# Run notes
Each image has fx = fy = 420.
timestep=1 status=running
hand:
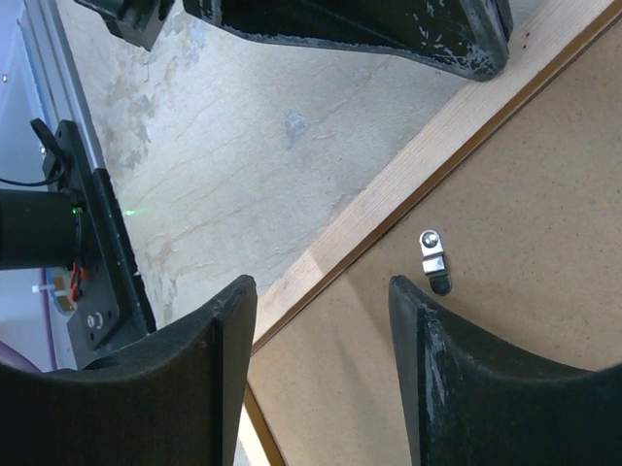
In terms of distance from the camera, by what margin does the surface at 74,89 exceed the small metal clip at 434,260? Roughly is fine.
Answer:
25 centimetres
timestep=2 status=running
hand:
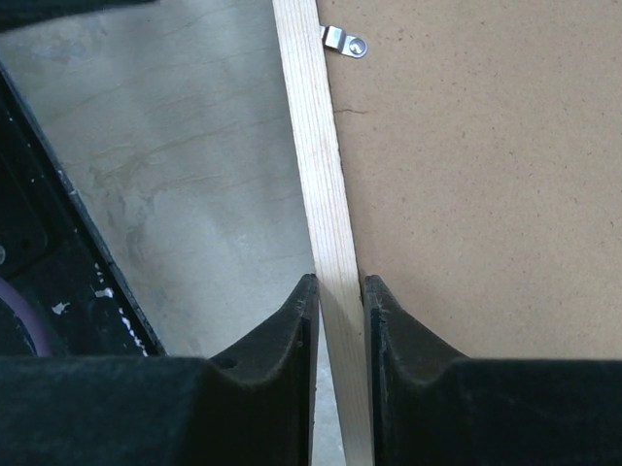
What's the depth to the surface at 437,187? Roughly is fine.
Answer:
17 centimetres
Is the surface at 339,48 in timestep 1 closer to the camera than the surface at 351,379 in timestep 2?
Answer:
yes
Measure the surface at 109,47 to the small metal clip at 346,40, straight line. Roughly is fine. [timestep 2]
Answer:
16 centimetres
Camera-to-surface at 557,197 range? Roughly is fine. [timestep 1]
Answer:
12 centimetres
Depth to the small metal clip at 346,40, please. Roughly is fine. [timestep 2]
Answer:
17 centimetres
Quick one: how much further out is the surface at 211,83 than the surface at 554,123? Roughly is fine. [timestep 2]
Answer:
8 centimetres
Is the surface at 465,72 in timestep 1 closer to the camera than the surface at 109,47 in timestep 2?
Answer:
yes
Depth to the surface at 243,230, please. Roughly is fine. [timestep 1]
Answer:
23 centimetres
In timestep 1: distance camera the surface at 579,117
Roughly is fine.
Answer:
12 centimetres
